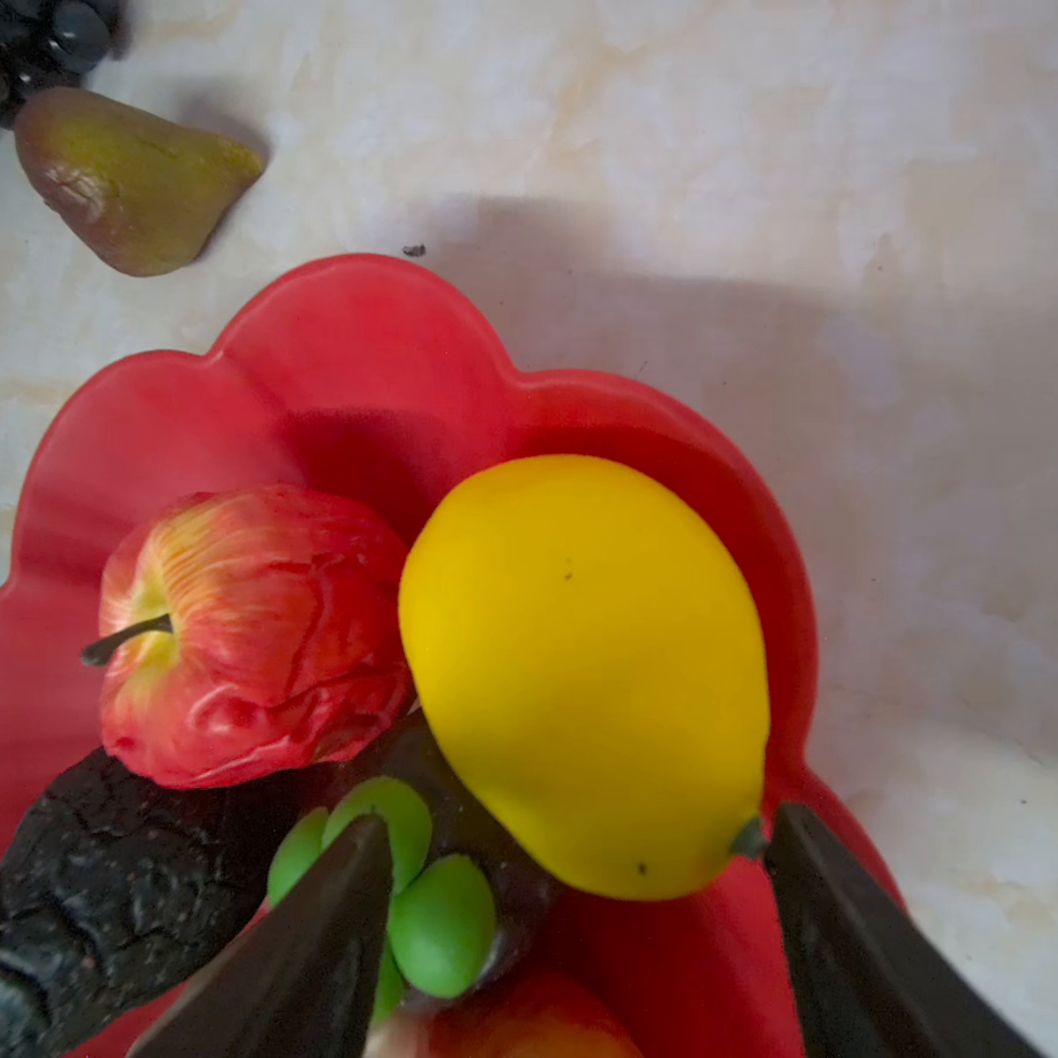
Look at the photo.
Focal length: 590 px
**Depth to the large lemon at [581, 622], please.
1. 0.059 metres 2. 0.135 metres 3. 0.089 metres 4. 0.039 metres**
3

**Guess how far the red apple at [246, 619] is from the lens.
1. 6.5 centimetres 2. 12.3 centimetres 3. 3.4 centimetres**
2

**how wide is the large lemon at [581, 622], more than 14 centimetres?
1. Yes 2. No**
2

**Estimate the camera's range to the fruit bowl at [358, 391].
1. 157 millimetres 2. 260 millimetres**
1

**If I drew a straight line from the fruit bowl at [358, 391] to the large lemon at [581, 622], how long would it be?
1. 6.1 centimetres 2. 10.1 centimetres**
2

